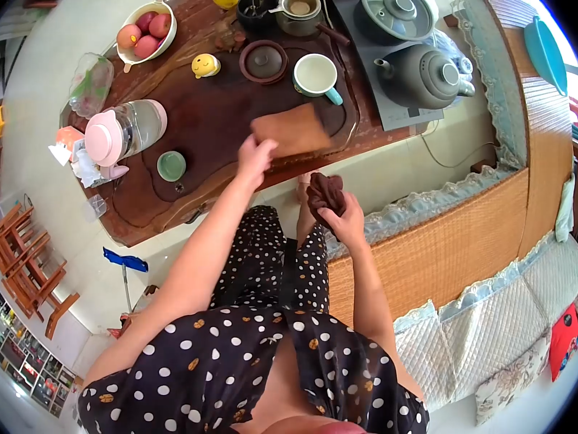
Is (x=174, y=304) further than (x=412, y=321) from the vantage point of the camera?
No

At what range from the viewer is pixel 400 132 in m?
0.529

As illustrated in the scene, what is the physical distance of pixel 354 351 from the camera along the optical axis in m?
0.211

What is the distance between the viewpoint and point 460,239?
28.66 inches

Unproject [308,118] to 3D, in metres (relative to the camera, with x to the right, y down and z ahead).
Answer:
(0.046, -0.218, 0.455)

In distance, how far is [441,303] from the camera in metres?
0.895

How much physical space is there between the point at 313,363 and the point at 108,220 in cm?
90.3

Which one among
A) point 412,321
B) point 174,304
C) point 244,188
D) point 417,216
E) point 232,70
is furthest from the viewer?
point 412,321

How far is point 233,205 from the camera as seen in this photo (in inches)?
14.36

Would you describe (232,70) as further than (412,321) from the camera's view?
No

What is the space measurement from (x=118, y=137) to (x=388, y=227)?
3.071ft

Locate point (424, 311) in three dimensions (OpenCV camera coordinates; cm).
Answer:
(72.5, 49.2, 93.6)

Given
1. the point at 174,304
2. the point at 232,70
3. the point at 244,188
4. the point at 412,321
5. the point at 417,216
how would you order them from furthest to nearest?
the point at 412,321 → the point at 417,216 → the point at 232,70 → the point at 244,188 → the point at 174,304

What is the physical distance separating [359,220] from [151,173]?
0.558 metres

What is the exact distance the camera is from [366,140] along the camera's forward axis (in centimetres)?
54.4

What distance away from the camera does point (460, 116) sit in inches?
32.01

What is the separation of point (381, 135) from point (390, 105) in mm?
99

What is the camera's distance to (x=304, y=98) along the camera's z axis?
0.458m

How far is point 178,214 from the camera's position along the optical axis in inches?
23.63

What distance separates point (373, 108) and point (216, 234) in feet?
1.764

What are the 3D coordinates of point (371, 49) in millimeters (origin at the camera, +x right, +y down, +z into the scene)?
(202, -393, 385)

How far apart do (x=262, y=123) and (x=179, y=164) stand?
0.804ft
